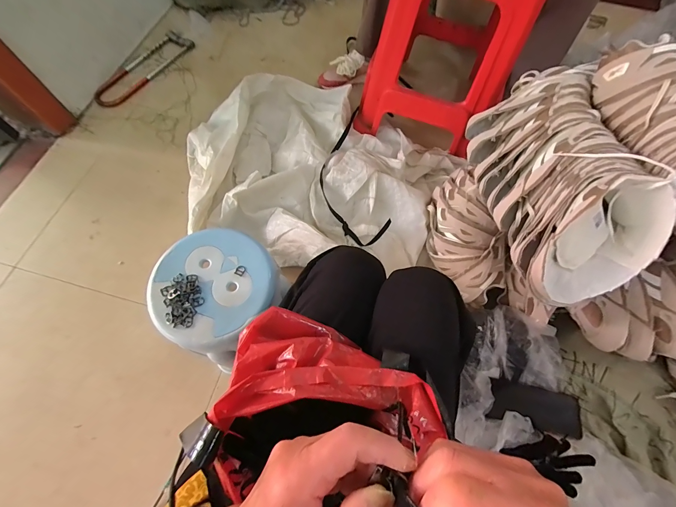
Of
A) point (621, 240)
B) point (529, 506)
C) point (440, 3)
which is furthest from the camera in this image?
point (440, 3)

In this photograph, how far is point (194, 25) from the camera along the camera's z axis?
1103 mm

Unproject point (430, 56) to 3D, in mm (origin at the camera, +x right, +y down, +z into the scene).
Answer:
(362, -771, 1163)

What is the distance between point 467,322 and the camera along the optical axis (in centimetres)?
35.8

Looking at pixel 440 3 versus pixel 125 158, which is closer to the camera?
pixel 125 158

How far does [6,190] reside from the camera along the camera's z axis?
2.682ft

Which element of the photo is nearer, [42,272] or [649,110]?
[649,110]

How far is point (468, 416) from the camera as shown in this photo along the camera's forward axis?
21.32 inches

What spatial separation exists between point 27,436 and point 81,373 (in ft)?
0.468

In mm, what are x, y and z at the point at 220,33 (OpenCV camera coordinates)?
(-436, -821, 1110)

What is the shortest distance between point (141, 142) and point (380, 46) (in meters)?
0.736

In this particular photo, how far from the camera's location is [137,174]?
85.0cm

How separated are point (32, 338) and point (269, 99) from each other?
0.897 m

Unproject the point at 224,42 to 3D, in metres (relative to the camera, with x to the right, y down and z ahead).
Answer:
(-0.420, -0.776, 1.099)

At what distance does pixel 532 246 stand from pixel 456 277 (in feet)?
0.734

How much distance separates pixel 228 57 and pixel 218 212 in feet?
2.271

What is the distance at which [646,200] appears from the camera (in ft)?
1.510

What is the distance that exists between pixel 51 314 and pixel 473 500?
94.1cm

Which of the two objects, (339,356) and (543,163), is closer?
(339,356)

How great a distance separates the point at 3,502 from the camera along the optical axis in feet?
1.910

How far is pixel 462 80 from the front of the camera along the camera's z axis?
111.6 centimetres

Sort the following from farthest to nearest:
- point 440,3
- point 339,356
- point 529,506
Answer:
point 440,3
point 339,356
point 529,506

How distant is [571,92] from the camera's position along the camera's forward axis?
1.871 ft
